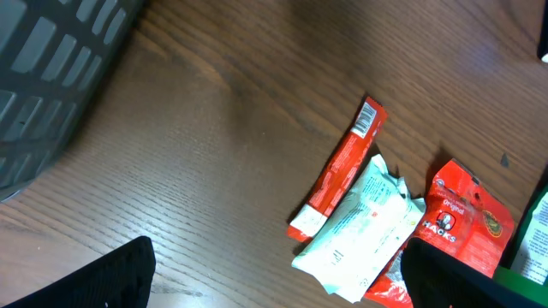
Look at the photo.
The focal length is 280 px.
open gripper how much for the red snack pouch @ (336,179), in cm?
2.8

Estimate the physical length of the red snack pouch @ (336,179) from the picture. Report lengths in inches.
6.1

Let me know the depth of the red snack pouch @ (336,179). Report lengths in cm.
26.8

